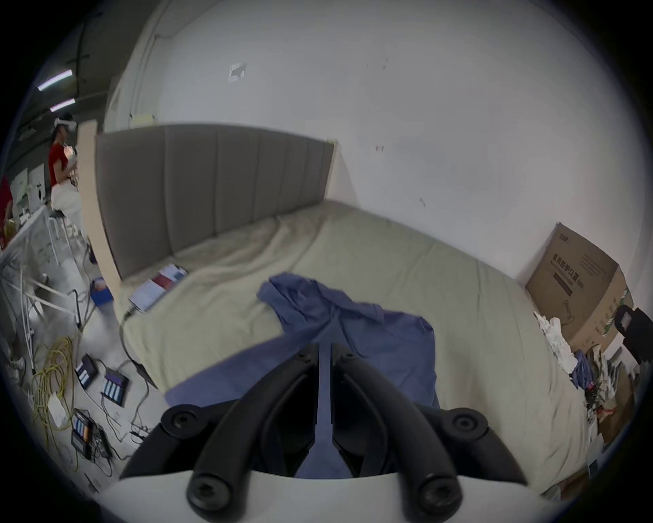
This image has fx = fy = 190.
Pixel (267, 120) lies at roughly 44.9 inches from the camera.
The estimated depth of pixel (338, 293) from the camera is 16.7 inches.
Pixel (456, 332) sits 15.8 inches from the camera.
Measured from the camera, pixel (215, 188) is 18.5 inches away.
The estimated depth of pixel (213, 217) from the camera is 20.0 inches.
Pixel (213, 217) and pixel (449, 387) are 28.6 inches apart.
